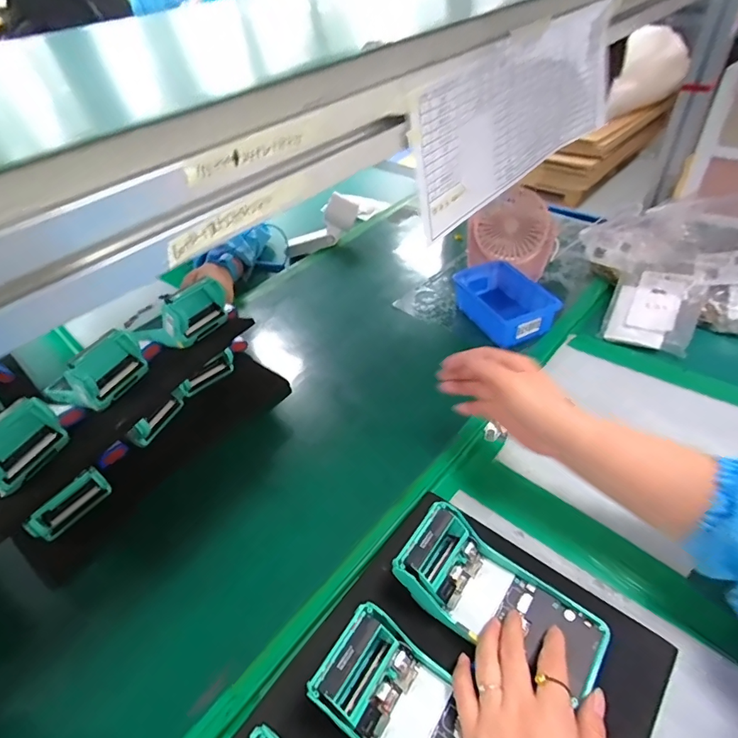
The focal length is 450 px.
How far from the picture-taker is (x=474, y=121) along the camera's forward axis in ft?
1.068

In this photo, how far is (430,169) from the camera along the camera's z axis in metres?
0.310

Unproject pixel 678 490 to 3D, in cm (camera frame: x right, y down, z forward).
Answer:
(25.1, 9.8, 36.3)

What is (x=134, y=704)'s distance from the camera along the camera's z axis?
0.459 m

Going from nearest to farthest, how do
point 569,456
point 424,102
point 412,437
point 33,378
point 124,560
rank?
1. point 424,102
2. point 569,456
3. point 124,560
4. point 412,437
5. point 33,378

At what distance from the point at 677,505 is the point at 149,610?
1.813ft

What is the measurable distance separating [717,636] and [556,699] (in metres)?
0.186

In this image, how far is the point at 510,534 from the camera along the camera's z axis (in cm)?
46.1

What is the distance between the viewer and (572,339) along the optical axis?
0.676 metres

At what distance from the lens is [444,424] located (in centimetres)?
65.3

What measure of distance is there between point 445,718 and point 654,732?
16.3cm

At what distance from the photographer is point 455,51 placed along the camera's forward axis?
11.21 inches

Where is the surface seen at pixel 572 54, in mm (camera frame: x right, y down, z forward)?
(183, -283, 406)

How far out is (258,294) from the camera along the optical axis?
0.823 m

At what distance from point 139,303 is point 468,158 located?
728 millimetres

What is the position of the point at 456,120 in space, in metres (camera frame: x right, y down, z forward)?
(0.059, -0.169, 0.308)

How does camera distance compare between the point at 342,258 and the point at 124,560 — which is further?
the point at 342,258

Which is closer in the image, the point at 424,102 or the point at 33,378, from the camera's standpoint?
the point at 424,102

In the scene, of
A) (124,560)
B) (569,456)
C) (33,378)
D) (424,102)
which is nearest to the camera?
(424,102)

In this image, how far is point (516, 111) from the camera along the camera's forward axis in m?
0.363

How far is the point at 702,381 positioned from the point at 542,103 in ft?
1.448

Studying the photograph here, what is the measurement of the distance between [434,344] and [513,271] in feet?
0.582

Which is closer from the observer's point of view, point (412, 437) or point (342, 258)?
point (412, 437)
